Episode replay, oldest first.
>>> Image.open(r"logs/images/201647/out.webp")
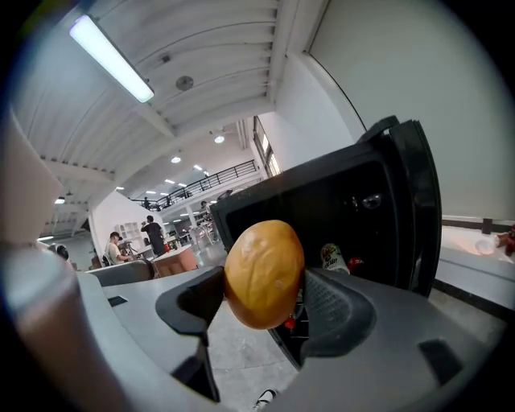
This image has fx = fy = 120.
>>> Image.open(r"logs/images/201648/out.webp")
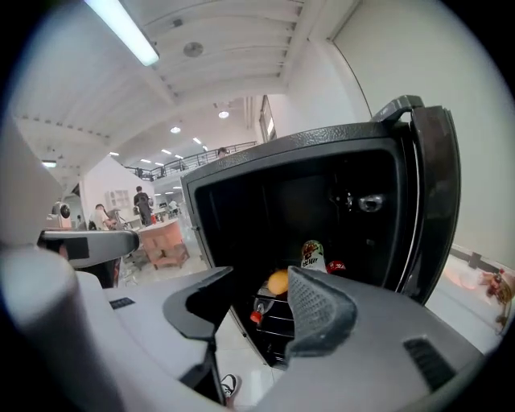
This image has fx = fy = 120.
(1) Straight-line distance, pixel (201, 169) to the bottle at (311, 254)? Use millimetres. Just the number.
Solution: 399
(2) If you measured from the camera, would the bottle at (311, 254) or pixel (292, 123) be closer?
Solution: bottle at (311, 254)
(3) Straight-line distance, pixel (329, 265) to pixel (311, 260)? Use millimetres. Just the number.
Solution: 63
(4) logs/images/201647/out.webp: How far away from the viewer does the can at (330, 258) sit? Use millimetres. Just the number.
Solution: 376
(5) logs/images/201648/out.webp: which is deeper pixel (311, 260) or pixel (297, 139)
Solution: pixel (311, 260)
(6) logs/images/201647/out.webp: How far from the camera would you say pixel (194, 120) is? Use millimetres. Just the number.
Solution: 1863
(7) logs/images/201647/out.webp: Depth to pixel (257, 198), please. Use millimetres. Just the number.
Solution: 239
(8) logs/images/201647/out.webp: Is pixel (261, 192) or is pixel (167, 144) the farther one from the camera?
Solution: pixel (167, 144)
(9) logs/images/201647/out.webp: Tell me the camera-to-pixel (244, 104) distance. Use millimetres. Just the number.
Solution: 1962
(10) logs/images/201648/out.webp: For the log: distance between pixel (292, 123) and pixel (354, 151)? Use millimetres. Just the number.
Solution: 2485
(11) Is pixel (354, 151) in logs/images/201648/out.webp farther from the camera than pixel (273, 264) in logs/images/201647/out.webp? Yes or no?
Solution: yes
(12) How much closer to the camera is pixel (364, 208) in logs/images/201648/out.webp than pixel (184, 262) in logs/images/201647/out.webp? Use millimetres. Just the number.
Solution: 1579
